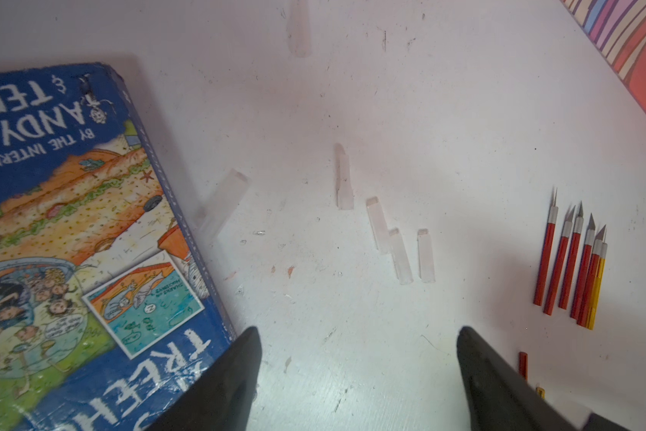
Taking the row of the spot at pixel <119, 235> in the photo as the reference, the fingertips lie below it.
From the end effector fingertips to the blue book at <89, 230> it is 0.139 metres.
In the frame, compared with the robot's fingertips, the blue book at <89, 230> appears higher.
